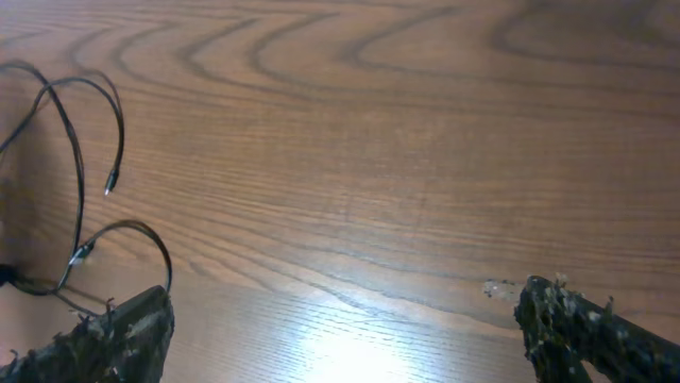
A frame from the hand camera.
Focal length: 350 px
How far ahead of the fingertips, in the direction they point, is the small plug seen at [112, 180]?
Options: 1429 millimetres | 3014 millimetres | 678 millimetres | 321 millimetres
321 millimetres
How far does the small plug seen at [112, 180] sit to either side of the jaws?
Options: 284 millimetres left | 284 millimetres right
284 millimetres left
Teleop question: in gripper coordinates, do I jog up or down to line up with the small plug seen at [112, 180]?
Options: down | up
down
